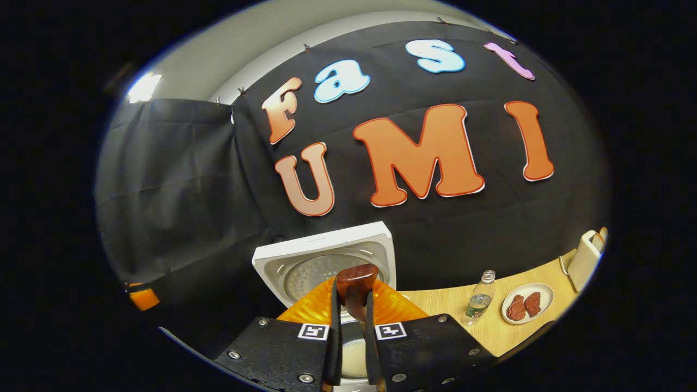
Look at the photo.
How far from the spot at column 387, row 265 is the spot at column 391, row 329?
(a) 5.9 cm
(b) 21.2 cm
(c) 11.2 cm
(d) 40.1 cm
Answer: b
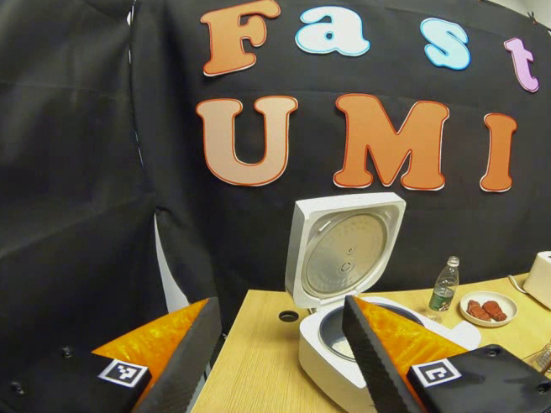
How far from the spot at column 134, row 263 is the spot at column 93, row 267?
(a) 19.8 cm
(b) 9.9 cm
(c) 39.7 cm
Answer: a
